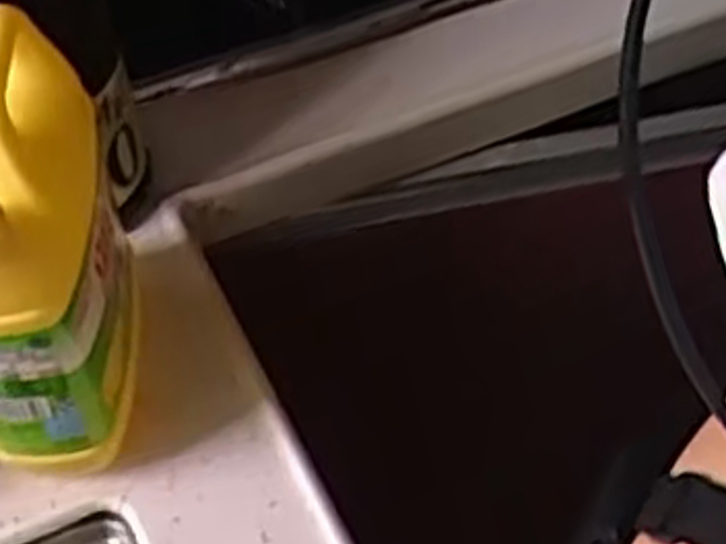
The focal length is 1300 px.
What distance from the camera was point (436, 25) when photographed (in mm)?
899

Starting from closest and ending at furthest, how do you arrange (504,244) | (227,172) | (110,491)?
(110,491) < (227,172) < (504,244)

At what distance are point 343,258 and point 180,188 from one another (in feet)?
0.428

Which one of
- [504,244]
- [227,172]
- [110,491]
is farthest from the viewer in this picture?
[504,244]

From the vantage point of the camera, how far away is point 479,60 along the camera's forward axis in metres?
0.868

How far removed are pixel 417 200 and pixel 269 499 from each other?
287 millimetres

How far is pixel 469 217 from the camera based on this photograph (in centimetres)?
90.0

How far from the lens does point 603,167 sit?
0.906 m

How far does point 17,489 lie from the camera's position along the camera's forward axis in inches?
27.07

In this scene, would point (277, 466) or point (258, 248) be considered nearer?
point (277, 466)

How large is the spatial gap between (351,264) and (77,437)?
280mm

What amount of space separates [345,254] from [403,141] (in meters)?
0.091

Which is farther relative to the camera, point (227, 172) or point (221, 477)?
point (227, 172)

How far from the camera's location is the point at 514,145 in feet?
2.891

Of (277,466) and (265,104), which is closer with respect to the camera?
(277,466)

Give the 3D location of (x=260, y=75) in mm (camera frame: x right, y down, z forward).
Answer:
(-68, -132, 870)

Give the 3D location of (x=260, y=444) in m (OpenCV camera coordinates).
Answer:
(-0.055, 0.093, 0.707)

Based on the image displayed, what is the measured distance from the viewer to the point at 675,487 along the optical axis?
468 mm

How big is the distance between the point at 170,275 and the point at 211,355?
6.7 cm

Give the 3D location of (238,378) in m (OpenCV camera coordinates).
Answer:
(-0.070, 0.060, 0.732)

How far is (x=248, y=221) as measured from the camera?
33.26 inches

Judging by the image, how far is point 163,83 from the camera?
0.862m

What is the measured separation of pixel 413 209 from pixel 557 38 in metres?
0.153
